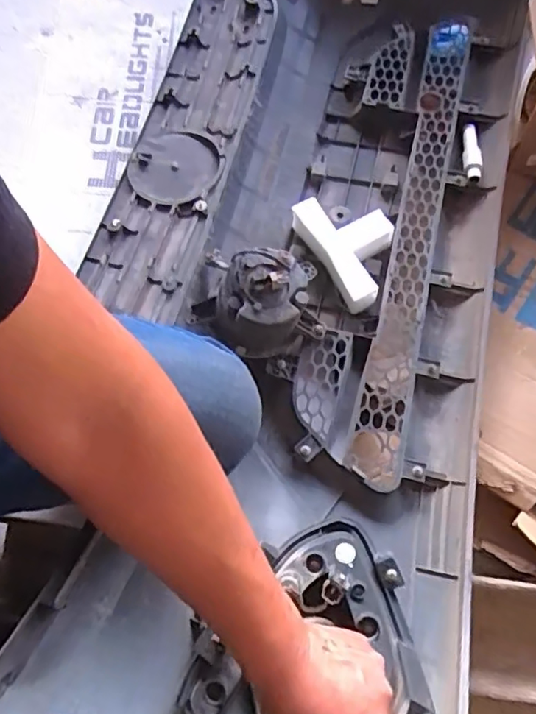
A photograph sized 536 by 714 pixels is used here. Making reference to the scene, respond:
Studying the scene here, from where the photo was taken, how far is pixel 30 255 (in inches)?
11.02

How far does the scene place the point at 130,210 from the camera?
85.0 cm

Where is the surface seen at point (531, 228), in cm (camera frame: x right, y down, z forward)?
(41.6, -20.2, 90.6)

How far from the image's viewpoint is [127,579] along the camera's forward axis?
59.6 cm

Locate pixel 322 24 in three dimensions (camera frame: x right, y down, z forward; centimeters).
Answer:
(9.6, -58.1, 100.4)

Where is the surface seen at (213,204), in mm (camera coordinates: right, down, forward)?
(-80, -221, 839)

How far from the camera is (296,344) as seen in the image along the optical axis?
0.771 m

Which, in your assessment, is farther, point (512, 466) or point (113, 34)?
point (113, 34)

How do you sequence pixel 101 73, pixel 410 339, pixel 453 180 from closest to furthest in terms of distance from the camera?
pixel 410 339 → pixel 453 180 → pixel 101 73

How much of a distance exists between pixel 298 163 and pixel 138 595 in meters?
0.691

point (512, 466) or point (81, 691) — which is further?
point (512, 466)

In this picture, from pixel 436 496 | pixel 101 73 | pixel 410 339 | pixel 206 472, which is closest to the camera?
pixel 206 472

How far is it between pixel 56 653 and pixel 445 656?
0.381 meters

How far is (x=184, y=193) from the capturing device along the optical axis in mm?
860

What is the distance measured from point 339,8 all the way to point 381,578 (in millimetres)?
951

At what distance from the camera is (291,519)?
70.8 centimetres

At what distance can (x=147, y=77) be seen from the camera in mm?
1010

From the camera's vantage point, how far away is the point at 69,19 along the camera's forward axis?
1082 millimetres

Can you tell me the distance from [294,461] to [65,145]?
0.644 metres

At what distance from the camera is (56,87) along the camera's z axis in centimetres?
99.9

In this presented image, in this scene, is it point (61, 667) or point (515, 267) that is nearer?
point (61, 667)

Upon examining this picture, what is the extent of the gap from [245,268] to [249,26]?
1.776 feet

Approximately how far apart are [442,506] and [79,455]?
0.491 m
